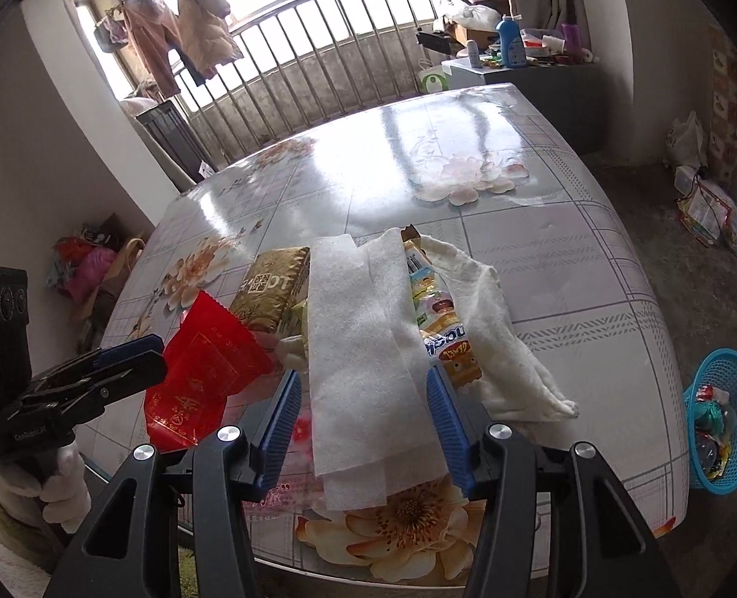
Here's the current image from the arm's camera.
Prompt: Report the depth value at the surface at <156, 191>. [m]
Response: 1.109 m

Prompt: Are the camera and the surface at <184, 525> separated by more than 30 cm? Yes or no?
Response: no

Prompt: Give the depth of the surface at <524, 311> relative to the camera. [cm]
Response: 16.1 cm

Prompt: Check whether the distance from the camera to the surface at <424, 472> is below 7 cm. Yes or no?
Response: no

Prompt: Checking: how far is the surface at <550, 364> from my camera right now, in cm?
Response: 13.7 cm

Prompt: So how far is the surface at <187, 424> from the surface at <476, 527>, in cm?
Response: 17.1 cm

